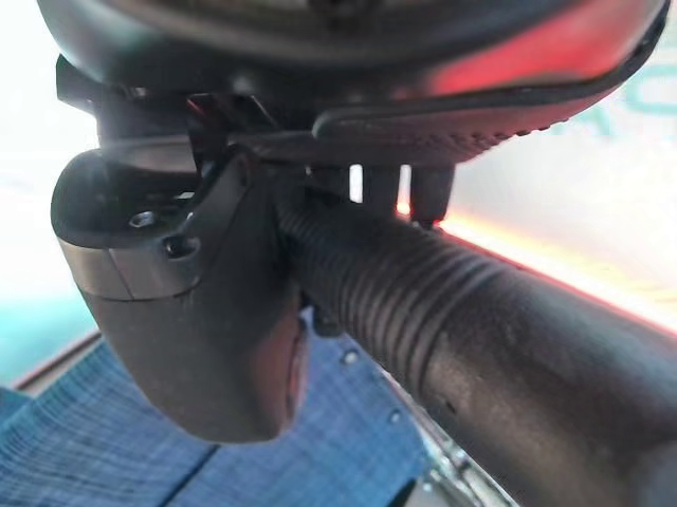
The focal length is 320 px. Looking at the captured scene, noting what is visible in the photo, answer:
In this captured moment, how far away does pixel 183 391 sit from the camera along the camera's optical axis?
70 mm

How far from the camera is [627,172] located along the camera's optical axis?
517 mm

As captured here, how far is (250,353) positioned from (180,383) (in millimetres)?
15

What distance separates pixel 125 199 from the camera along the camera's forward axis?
5.9 centimetres

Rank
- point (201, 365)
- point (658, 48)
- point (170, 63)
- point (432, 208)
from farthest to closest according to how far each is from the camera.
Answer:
point (658, 48), point (432, 208), point (201, 365), point (170, 63)

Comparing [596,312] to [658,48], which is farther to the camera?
[658,48]

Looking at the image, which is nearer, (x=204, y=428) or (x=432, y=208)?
(x=204, y=428)

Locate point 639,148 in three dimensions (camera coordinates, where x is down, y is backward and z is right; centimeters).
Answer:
(-17.6, -48.0, 45.9)

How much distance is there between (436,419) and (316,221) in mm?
60

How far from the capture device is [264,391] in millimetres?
81

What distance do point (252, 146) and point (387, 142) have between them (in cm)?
3.0

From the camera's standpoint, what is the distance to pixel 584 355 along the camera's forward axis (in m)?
0.06

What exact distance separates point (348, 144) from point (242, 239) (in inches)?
1.20

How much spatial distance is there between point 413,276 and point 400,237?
0.01m

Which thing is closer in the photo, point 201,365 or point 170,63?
point 170,63

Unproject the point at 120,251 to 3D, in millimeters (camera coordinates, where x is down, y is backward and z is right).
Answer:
(-2, -51, -35)

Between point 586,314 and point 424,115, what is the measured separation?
0.05 meters

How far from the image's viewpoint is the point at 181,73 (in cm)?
4.8

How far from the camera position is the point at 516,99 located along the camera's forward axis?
56mm

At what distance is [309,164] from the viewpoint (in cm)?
9.1

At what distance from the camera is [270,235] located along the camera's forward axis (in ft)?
0.26

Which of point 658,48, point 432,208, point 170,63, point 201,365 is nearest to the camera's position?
point 170,63

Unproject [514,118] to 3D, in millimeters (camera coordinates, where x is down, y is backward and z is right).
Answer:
(-27, -60, 33)
